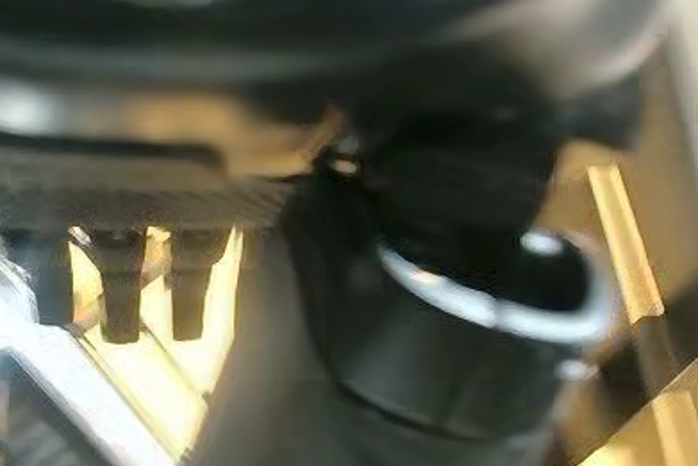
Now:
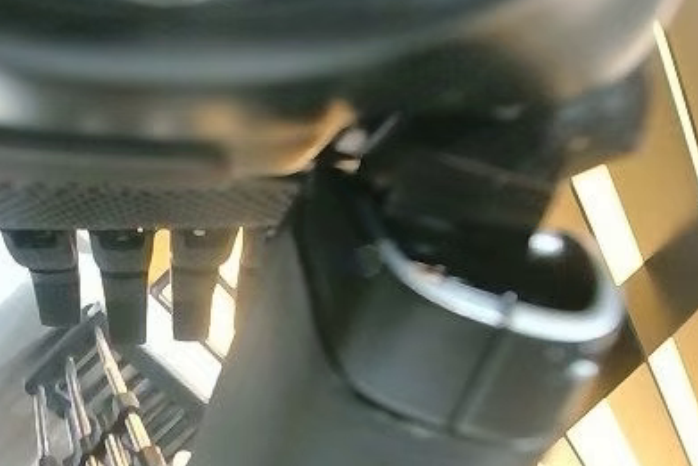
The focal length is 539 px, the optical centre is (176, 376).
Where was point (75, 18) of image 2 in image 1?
on the gripper
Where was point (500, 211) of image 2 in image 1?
on the gripper
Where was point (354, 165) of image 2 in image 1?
on the gripper
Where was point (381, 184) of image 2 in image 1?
on the gripper
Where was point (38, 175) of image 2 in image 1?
on the gripper
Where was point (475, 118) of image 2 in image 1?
on the gripper
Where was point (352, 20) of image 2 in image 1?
on the gripper
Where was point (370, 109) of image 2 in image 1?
on the gripper
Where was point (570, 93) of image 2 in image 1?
on the gripper
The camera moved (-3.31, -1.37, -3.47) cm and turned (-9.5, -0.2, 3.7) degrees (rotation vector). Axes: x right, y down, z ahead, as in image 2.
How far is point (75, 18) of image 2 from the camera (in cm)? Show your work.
Same point in image 1: it moves with the camera, so can't triangulate
Depth by eye ≈ 4.6 cm
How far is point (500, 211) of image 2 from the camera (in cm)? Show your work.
Same point in image 1: it moves with the camera, so can't triangulate
Depth by eye ≈ 5.6 cm
